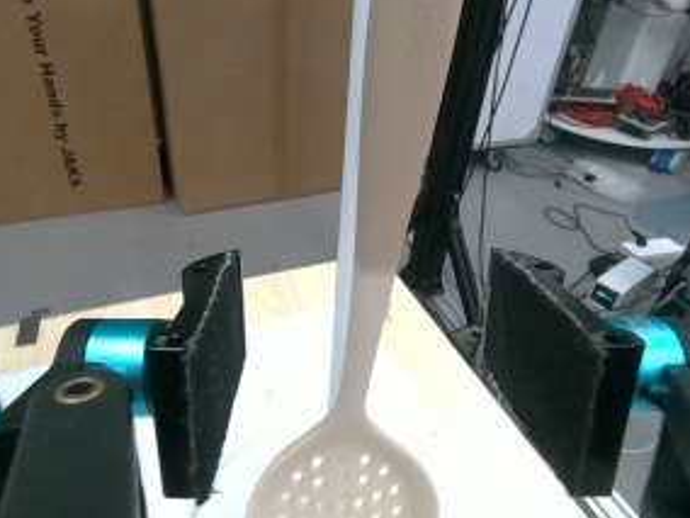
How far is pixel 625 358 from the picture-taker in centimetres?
7.1

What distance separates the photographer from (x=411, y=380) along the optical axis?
0.546 meters

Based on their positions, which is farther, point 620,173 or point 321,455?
point 620,173

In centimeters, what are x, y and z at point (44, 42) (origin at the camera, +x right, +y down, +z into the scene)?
(-88.6, -63.9, 150.9)

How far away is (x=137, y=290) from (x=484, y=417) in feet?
4.415

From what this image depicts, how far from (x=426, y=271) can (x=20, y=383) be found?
1.179 m

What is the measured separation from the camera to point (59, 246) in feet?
5.720

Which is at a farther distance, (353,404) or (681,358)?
(353,404)

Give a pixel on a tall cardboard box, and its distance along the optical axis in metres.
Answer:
(27, 91), 1.566 metres

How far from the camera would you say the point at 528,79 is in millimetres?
2365

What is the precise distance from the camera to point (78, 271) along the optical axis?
1.657 metres

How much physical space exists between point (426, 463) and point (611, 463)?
409 mm

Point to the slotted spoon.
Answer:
(377, 200)

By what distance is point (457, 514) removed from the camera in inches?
16.61

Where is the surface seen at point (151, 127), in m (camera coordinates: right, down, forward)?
(-0.670, -0.454, 1.797)

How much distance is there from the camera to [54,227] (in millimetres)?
1822

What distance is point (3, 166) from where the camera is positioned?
166.9 cm

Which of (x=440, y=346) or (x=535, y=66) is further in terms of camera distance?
(x=535, y=66)

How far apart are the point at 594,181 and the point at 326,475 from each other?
244.3 cm
